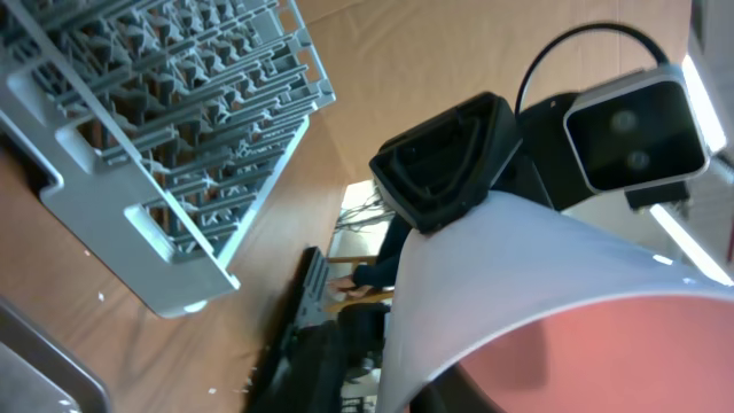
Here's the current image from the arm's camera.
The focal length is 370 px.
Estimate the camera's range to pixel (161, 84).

roughly 16.6 in

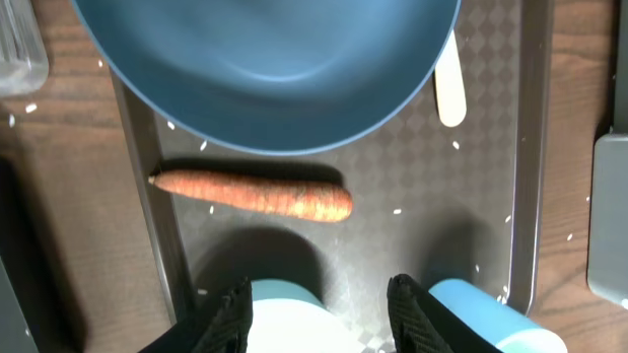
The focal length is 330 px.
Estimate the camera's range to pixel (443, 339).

roughly 2.4 in

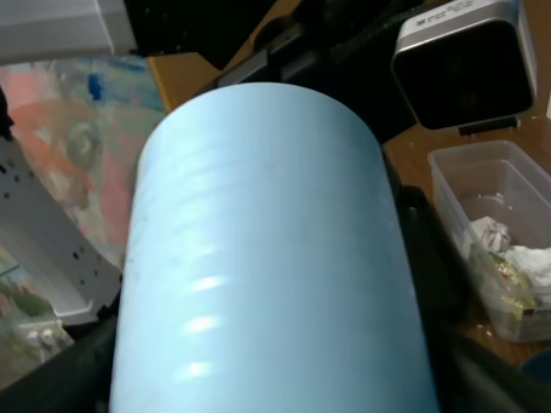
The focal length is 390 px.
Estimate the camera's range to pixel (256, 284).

roughly 2.6 in

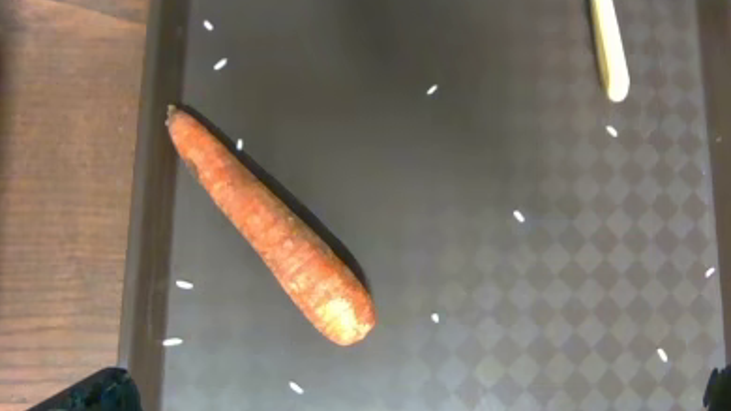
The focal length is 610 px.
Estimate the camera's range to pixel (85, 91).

roughly 11.3 in

